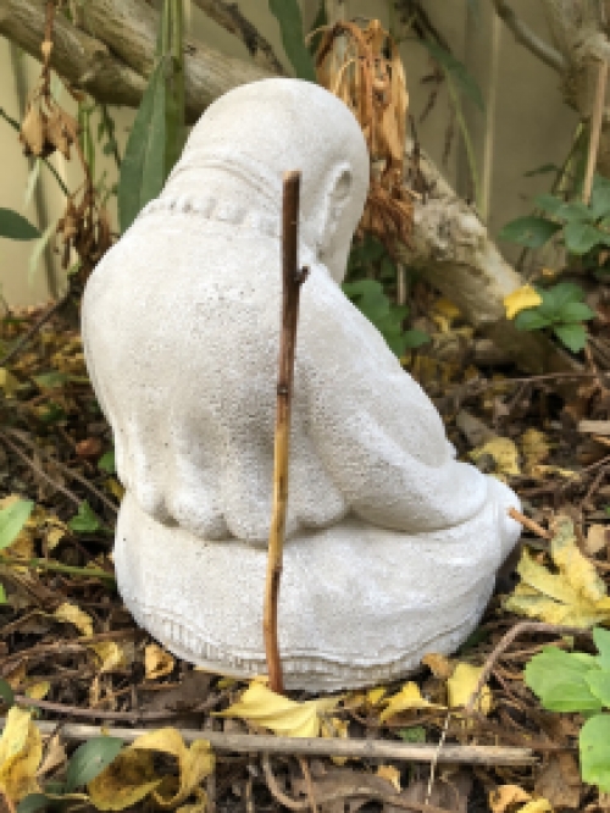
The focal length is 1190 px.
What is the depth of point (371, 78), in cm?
69.1
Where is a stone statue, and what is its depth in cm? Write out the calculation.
Location: (220, 407)
Opposite edges: (205, 114), (347, 685)
Span in pixels = √((347 − 205)² + (685 − 114)²) = 588 px
Actual span ≈ 28.3 cm
Depth = focal length × actual span ÷ span in pixels = 1190 × 28.3 ÷ 588 = 57.3 cm
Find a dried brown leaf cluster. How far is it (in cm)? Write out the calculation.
Location: (375, 112)
Opposite edges: (350, 22), (401, 239)
Span in pixels = √((401 − 350)² + (239 − 22)²) = 223 px
Actual span ≈ 13.4 cm
Depth = focal length × actual span ÷ span in pixels = 1190 × 13.4 ÷ 223 = 71.5 cm
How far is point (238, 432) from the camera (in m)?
0.551
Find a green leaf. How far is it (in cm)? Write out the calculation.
Location: (144, 151)
Opposite edges: (123, 232), (162, 59)
Span in pixels = √((162 − 123)² + (232 − 59)²) = 177 px
Actual span ≈ 10.6 cm
Depth = focal length × actual span ÷ span in pixels = 1190 × 10.6 ÷ 177 = 71.3 cm
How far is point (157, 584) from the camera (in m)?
0.609
